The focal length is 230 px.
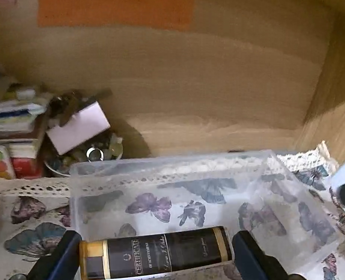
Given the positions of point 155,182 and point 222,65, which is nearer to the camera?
point 155,182

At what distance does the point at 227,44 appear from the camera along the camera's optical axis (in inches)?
13.19

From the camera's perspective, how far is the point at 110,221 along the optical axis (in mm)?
247

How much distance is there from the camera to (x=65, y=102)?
260mm

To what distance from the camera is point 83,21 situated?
0.836 feet

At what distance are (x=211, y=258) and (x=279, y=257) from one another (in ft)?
0.643

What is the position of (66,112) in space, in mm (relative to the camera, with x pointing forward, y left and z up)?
(237, 118, 34)

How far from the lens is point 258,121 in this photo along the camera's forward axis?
0.441 m

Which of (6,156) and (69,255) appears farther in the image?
(6,156)

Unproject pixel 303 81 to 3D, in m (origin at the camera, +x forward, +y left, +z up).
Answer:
(0.416, -0.275, 0.133)

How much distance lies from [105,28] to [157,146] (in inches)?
8.54

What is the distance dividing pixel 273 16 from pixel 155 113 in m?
0.270

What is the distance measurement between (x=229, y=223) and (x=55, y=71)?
1.016 feet

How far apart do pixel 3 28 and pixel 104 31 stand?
14.1cm

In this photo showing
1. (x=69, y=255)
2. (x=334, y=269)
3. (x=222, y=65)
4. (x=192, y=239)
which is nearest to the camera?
(x=69, y=255)

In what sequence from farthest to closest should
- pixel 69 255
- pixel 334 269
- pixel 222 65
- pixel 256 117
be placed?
pixel 256 117
pixel 222 65
pixel 334 269
pixel 69 255

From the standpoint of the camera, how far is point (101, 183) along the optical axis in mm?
260

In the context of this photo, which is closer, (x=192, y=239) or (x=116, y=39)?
(x=192, y=239)

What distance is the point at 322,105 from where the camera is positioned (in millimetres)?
421

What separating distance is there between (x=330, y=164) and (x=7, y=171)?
54.2 cm

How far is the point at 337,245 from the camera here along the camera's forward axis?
0.180 m

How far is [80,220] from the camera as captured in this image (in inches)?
6.62

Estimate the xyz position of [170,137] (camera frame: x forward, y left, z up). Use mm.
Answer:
(398, 3, 5)
